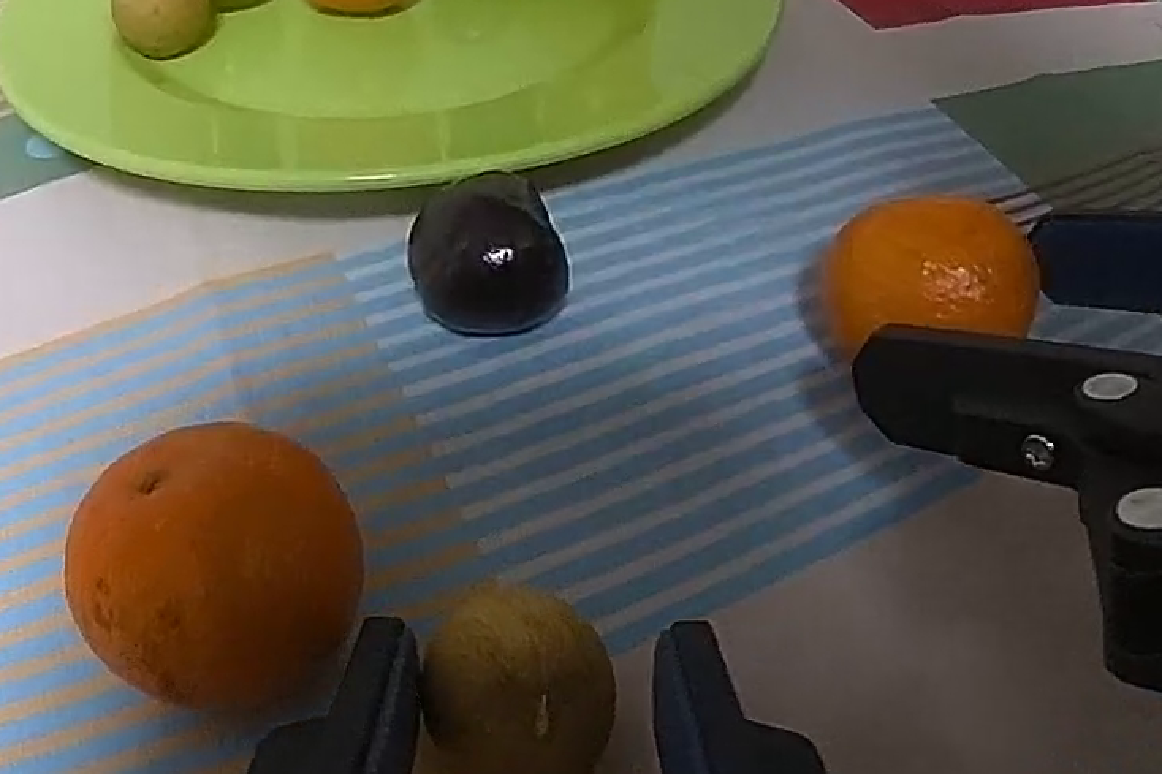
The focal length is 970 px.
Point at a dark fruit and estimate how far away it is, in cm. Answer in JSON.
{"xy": [488, 250], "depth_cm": 16.7}
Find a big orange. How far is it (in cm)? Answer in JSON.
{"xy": [216, 564], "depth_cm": 11.3}
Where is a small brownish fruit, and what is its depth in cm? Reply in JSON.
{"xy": [520, 714], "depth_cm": 11.4}
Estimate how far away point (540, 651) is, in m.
0.12
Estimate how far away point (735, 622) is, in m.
0.15
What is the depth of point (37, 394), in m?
0.17
